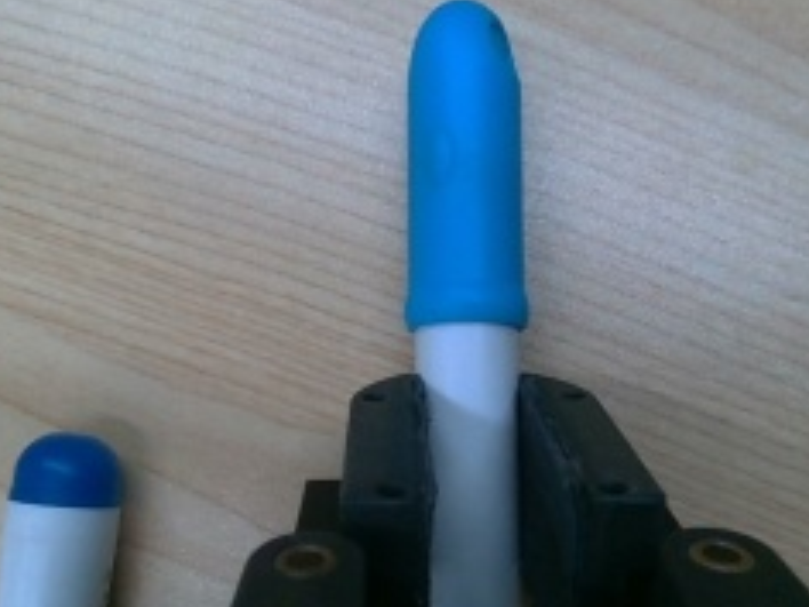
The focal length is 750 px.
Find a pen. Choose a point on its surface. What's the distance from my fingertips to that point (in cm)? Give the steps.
Where the fingertips would meet: pixel (461, 427), depth ≈ 11.2 cm
Pen: pixel (63, 509), depth ≈ 10.1 cm
Ahead = object depth - fingertip depth = 10.1 - 11.2 = -1.1 cm
Right of the fingertips ≈ -5.5 cm
Down from the fingertips ≈ 1.0 cm
Straight-line distance = √(ahead² + right² + down²) = √((-1.1)² + (-5.5)² + 1.0²) = 5.7 cm
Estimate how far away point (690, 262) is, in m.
0.11
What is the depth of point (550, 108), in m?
0.12
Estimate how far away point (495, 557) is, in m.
0.08
